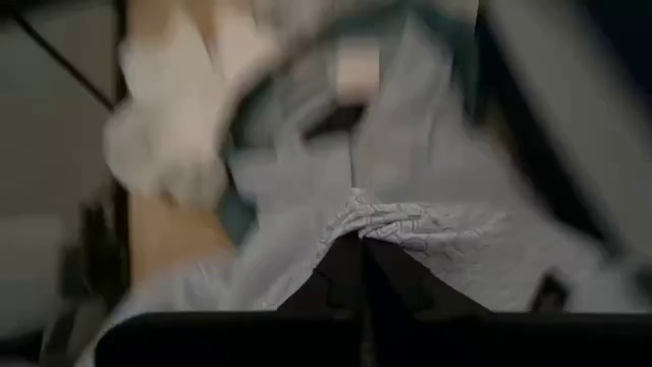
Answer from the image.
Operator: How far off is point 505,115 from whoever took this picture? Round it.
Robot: about 11 inches
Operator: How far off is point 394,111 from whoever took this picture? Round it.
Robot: about 11 inches
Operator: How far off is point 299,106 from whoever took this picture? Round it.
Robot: about 11 inches
